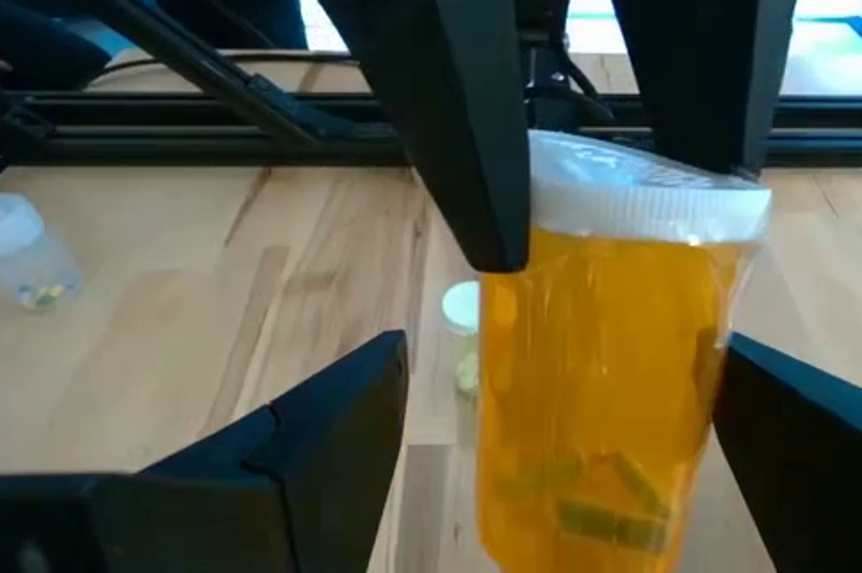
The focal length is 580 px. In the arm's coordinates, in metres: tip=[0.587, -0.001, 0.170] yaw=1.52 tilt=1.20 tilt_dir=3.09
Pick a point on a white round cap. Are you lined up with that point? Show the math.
White round cap: at (613, 191)
Going straight down, the gripper lands at: (564, 354)
Error right in the image ≈ 0.003 m
Error up in the image ≈ -0.006 m (as if seen from straight overhead; perspective puts the point's pixel above the landing spot)
Image right, in the arm's axes = (cos(yaw), sin(yaw)) = (cos(1.52), sin(1.52)) = (0.051, 0.999)
Image up, in the arm's axes = (-sin(yaw), cos(yaw)) = (-0.999, 0.051)
Move = error right × image right + error up × image up = 0.003 × (0.051, 0.999) + (-0.006) × (-0.999, 0.051) = (0.006, 0.003) m
Goal = tip + move = (0.587, -0.001) + (0.006, 0.003) = (0.593, 0.002) m
Length of the move = √(0.006² + 0.003²) = 0.007 m
Lined up (within 0.02 m)? 0.007 < 0.02, so yes
